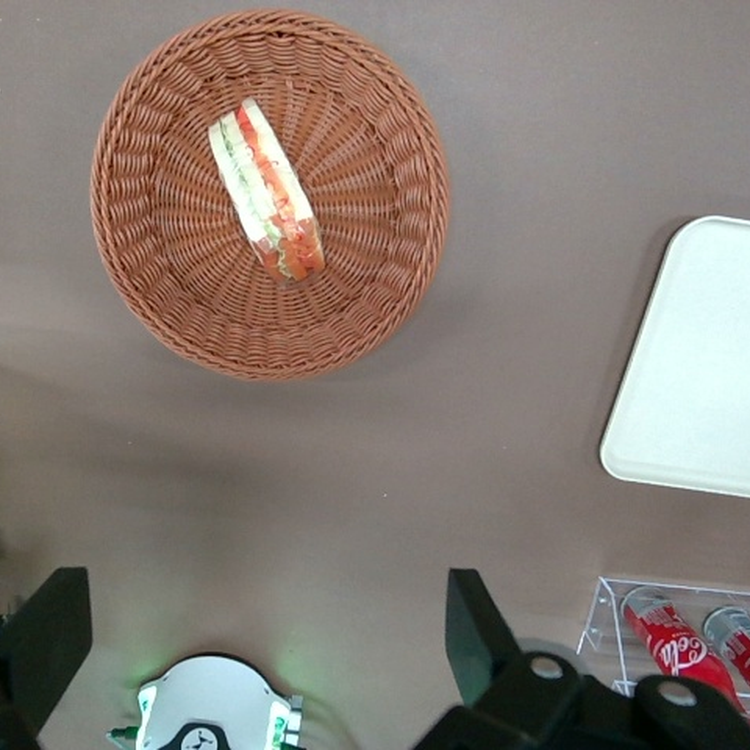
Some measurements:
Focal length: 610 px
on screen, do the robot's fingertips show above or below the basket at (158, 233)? In the picture, the robot's fingertips are below the basket at (158, 233).
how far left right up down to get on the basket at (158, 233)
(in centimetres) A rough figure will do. You'd go 13 centimeters to the left and 12 centimeters up.
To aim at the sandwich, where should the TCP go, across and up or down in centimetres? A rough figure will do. You'd go 2 centimeters to the left and 14 centimeters up.
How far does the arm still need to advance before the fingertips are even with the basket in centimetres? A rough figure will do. Roughly 41 centimeters.
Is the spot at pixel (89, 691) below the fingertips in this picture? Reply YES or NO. YES.
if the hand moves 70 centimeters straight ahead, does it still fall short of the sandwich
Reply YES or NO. NO
